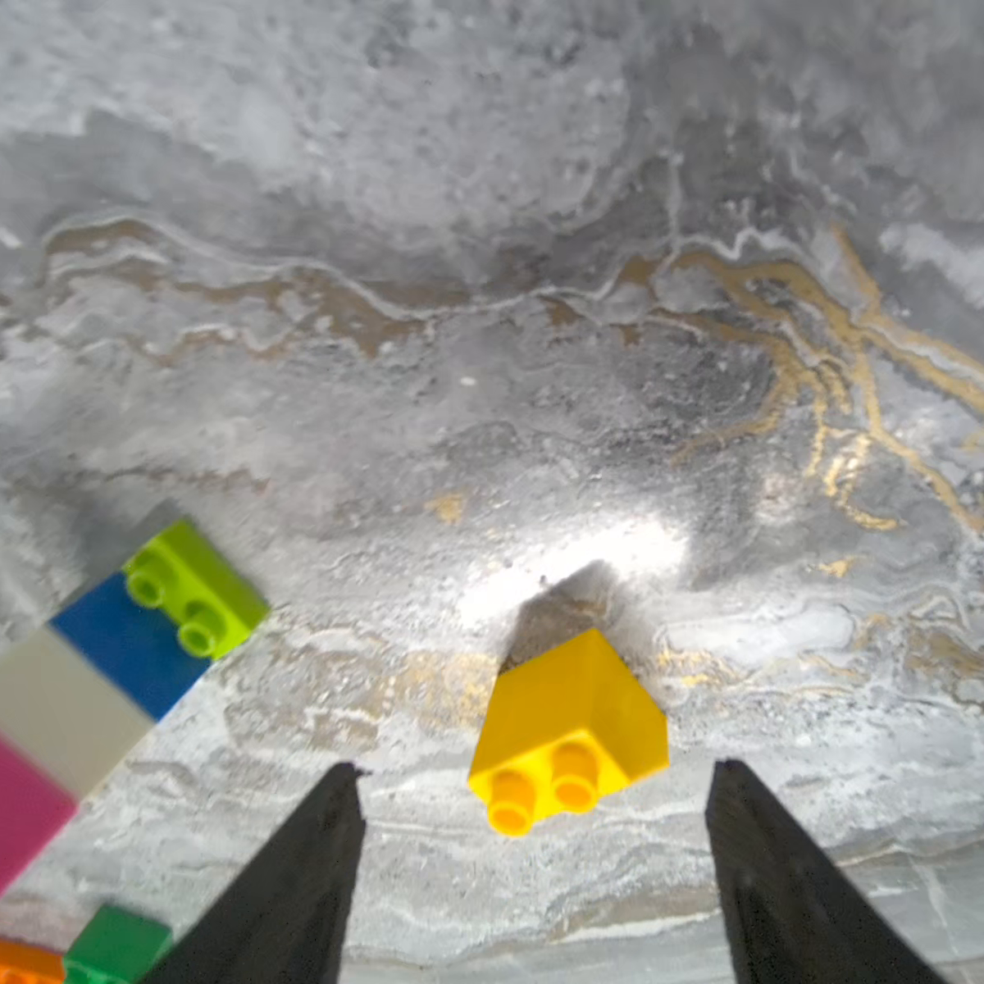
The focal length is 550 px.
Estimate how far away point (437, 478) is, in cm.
12.2
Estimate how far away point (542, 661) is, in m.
0.13
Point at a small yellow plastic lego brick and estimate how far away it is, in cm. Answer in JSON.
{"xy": [574, 735], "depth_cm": 10.9}
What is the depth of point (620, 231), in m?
0.10
